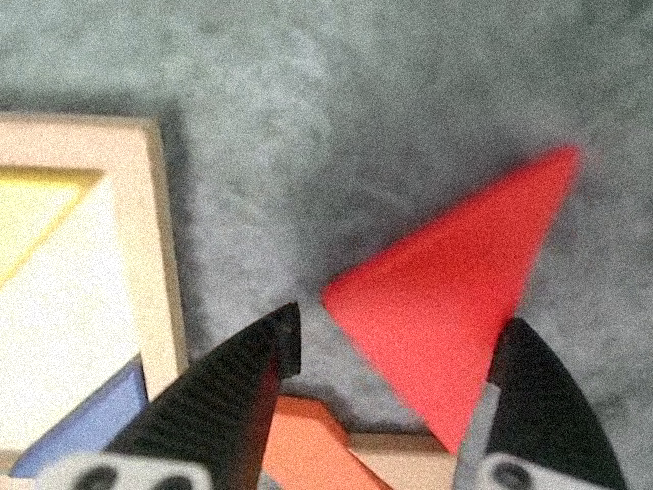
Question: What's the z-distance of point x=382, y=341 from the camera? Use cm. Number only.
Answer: 12.4

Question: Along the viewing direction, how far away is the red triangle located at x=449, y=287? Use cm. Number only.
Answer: 11.7

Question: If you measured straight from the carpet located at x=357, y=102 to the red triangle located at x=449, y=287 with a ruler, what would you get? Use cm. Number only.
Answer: 5.1

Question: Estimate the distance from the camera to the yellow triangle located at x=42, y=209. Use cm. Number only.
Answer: 10.9

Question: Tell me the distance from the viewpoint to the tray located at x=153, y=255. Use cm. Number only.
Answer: 11.3

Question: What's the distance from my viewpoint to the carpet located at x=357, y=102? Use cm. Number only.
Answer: 10.4

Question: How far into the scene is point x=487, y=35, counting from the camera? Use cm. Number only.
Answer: 9.7

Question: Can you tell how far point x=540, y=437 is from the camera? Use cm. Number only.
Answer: 8.2

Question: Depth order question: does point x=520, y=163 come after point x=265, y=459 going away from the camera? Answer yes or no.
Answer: No

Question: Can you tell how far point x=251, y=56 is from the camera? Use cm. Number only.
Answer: 10.0

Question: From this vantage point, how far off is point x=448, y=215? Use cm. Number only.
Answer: 11.3

